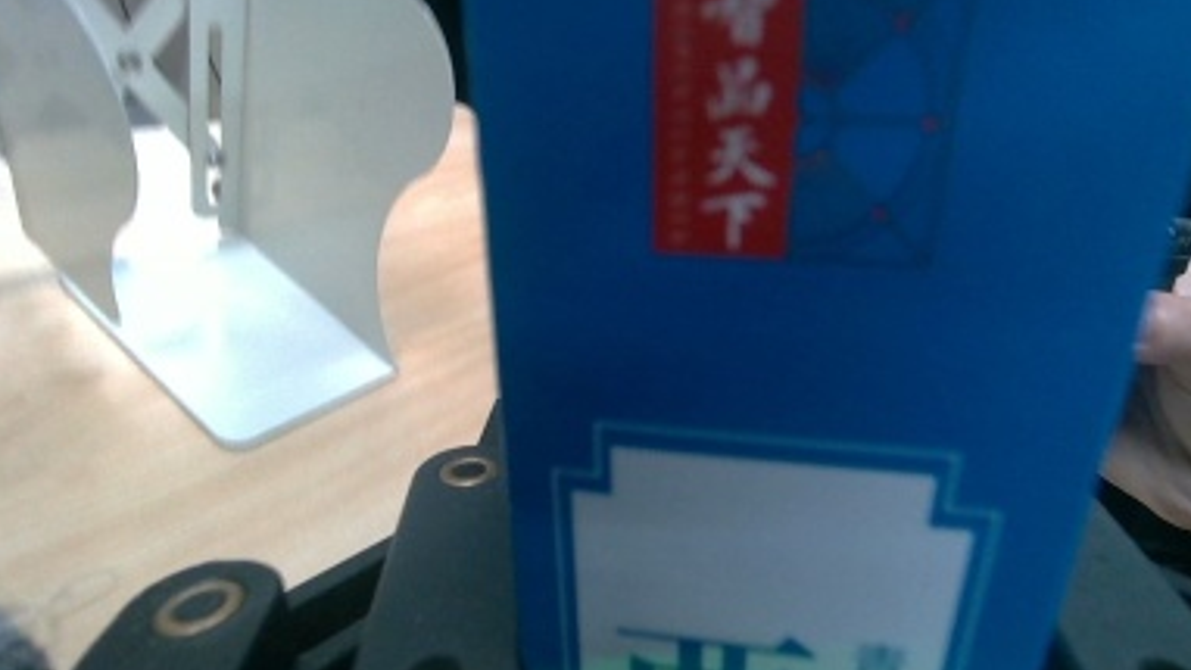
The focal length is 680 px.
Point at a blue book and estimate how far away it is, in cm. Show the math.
Position in the image: (837, 151)
Edges: (497, 324), (1136, 324)
Size in the image = 1136 - 497 = 639 px
Actual size ≈ 3.8 cm
Distance = focal length × actual size / size in the image = 680 × 3.8 / 639 = 4.0 cm
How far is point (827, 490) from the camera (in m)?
0.04
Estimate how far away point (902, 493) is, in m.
0.04
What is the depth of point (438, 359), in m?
0.36
